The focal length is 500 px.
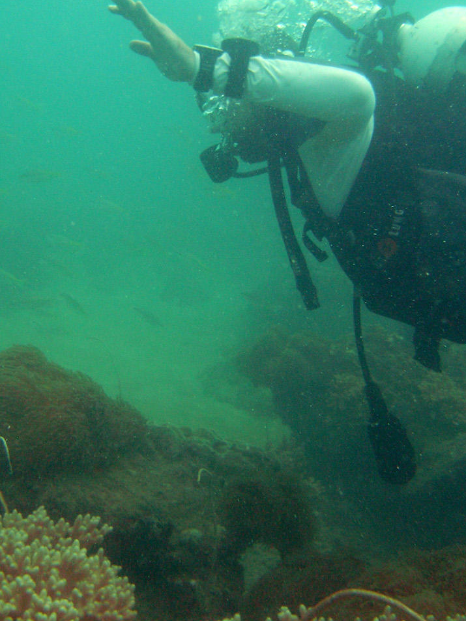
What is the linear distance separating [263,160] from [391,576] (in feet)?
8.75

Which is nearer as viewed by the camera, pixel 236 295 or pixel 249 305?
pixel 249 305

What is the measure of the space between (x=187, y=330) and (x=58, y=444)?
1760 centimetres

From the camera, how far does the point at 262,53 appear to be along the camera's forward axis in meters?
3.06

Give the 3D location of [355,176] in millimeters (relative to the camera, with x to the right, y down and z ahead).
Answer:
(739, -850, 3188)

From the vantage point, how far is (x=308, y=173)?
3.31 metres

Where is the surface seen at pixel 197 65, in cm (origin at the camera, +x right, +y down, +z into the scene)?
(-21, -140, 276)

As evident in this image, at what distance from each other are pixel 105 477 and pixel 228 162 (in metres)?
2.53

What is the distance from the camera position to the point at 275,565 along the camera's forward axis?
3.88 metres

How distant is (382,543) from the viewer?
22.2 feet

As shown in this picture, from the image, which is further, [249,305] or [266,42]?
[249,305]

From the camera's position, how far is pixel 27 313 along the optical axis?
17815 mm

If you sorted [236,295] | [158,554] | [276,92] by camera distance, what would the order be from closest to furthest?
[276,92], [158,554], [236,295]

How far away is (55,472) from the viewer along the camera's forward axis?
3.60 metres

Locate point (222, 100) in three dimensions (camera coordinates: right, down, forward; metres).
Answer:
(-0.09, -1.46, 3.38)

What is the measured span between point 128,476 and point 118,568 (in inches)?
69.4

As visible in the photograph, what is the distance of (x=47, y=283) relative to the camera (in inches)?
914

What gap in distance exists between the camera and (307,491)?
15.8 ft

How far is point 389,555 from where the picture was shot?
6510 mm

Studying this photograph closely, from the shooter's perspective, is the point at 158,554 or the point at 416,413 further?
the point at 416,413

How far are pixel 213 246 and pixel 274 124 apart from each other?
43559 mm

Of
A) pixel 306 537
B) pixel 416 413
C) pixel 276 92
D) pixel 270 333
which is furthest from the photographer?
pixel 270 333

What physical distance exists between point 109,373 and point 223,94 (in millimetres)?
11093
